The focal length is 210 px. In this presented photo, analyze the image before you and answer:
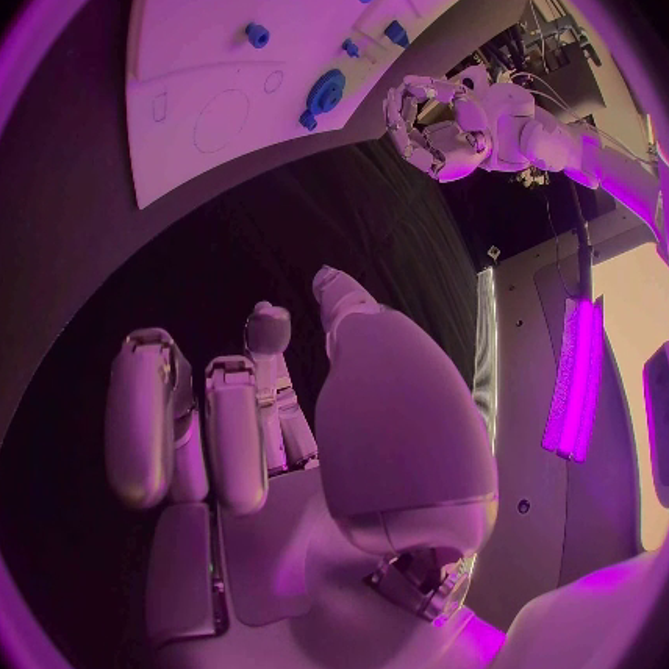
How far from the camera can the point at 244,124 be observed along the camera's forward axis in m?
0.185

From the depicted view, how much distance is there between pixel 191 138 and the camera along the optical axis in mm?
139

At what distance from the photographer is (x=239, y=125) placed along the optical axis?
0.181 meters

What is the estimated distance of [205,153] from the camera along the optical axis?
0.172 metres
